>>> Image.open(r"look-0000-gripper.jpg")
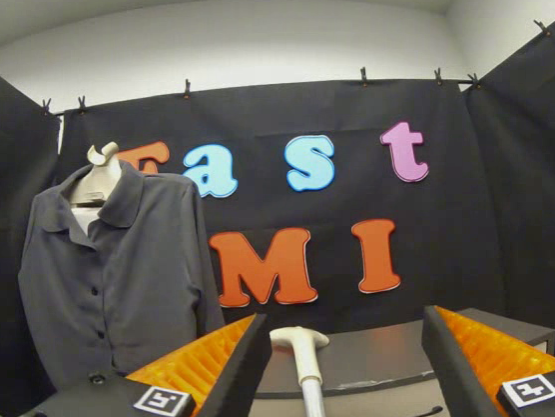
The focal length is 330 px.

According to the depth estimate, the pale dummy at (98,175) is 0.66 m from the camera.
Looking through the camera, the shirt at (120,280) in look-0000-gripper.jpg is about 0.56 m away.
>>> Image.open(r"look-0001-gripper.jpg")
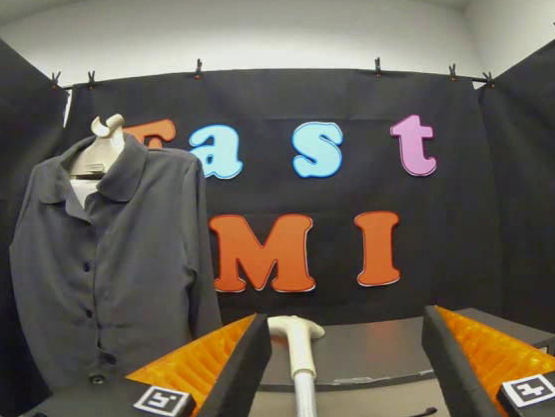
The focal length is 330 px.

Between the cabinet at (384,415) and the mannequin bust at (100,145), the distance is 0.78 m.
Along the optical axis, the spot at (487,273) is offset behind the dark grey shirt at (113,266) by 0.68 m.
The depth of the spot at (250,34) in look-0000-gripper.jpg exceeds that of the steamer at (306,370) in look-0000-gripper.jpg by 1.95 m.
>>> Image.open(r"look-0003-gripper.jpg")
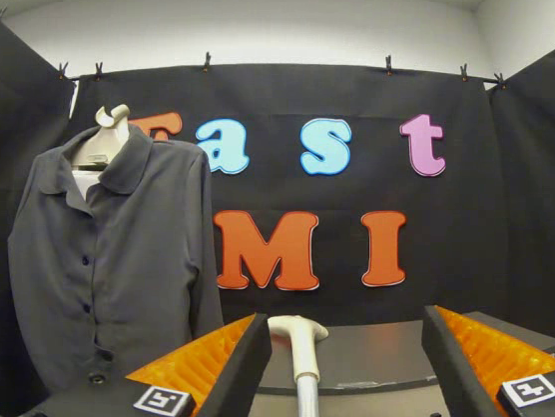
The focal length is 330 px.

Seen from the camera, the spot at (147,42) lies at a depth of 2.19 m.
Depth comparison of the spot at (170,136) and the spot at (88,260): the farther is the spot at (170,136).
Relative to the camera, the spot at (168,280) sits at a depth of 0.50 m.
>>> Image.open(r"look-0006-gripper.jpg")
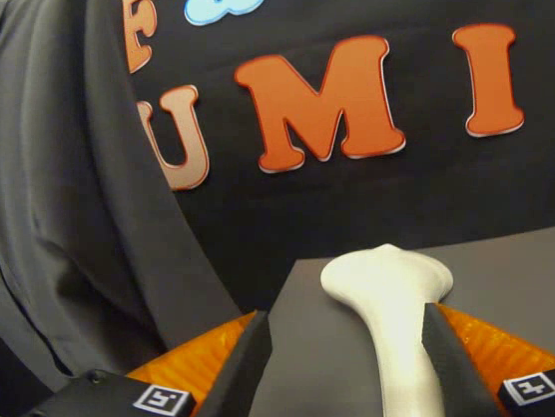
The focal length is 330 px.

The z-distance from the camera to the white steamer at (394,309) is 0.21 m.
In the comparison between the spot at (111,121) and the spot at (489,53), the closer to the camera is the spot at (111,121).
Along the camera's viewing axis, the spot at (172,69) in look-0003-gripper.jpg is 1.48 m out.
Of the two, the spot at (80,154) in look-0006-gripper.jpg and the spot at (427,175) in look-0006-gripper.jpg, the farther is the spot at (427,175) in look-0006-gripper.jpg.
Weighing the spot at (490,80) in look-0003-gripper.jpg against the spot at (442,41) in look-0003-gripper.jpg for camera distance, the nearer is the spot at (490,80) in look-0003-gripper.jpg.
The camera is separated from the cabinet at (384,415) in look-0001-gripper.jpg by 0.37 m.
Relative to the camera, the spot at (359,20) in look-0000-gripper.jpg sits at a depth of 2.43 m.
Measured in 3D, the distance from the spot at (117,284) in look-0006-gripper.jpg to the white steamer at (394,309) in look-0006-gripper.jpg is 0.19 m.
